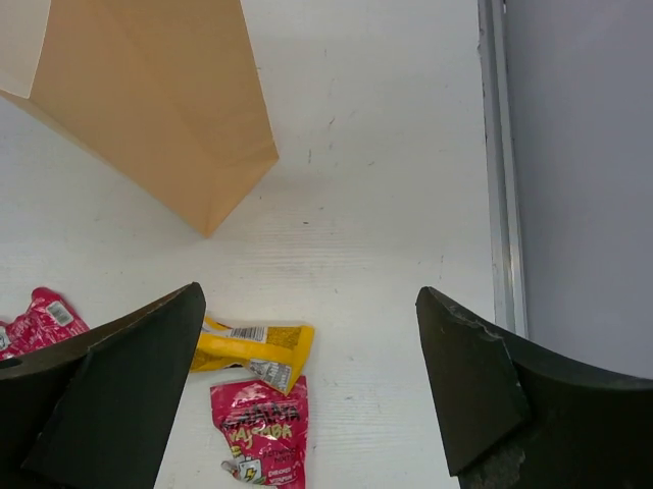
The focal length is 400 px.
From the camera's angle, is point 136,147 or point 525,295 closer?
point 136,147

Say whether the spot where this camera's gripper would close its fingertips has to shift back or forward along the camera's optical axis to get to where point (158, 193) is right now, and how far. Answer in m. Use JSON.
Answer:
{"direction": "forward", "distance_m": 0.126}

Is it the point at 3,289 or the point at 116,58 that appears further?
the point at 3,289

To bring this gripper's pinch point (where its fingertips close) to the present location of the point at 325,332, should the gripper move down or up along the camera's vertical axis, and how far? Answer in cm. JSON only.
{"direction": "down", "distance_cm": 6.3}

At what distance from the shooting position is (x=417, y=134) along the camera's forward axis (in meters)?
0.419

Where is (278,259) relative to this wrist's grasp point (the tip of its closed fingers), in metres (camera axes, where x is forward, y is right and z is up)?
(0.242, -0.041, 0.008)

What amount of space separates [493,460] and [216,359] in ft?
1.008

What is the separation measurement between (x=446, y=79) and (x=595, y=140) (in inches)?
6.47

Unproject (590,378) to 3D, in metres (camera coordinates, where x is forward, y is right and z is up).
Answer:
(0.066, 0.044, -0.021)

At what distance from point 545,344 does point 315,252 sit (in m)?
0.246

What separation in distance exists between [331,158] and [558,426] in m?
0.371

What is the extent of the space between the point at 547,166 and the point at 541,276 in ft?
0.361

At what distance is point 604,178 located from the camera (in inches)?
12.76

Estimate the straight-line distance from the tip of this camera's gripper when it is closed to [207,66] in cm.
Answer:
15.9

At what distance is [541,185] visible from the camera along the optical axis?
40.1 cm

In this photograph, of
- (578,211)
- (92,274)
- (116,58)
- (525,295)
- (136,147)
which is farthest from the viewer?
(525,295)

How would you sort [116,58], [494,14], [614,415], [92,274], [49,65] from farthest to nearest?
[494,14] → [92,274] → [116,58] → [49,65] → [614,415]

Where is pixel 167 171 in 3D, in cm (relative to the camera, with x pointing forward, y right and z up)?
(26.8, -10.7, 5.3)

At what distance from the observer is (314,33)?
1.398 ft

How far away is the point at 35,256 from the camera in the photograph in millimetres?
376

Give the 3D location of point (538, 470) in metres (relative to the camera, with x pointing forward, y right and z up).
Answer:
(0.069, 0.037, -0.039)

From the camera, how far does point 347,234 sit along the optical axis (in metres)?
0.400

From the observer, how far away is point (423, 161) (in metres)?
0.415

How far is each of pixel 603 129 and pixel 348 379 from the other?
1.017 feet

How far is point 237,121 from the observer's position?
30.0cm

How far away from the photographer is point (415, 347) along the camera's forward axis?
390mm

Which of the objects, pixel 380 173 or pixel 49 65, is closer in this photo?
pixel 49 65
